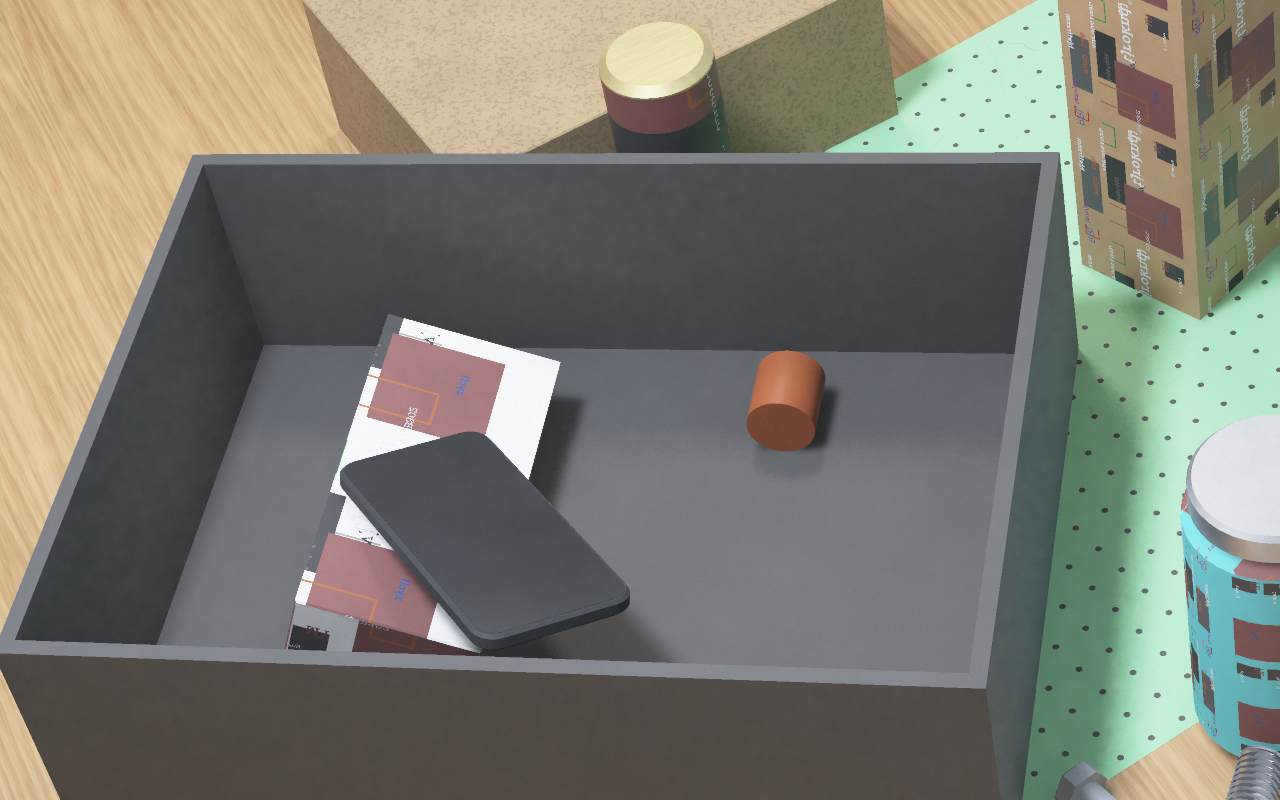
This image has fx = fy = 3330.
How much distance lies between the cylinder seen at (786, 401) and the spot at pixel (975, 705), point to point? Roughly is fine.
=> 1 foot
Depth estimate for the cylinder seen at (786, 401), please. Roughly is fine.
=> 5 feet
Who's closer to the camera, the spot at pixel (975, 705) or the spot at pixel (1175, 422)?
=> The spot at pixel (975, 705)
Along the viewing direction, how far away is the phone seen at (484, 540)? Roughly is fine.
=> 5 feet
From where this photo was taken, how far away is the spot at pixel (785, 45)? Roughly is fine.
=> 5 feet
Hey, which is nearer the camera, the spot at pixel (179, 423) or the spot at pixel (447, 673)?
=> The spot at pixel (447, 673)
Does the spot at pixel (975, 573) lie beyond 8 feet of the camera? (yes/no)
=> No
